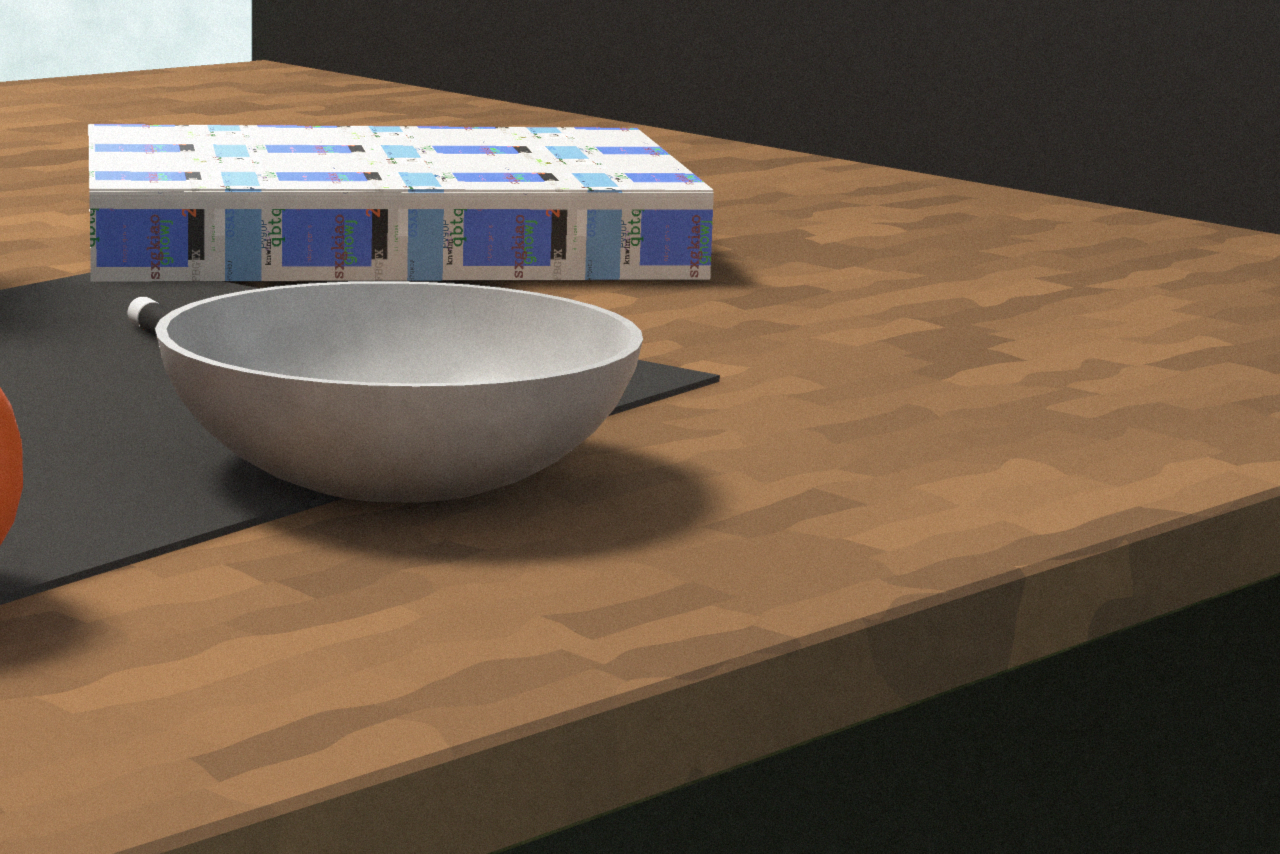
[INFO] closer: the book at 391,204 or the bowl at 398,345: the bowl
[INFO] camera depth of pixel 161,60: 3082 millimetres
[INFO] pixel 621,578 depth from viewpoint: 718 millimetres
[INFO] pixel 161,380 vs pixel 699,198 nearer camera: pixel 161,380
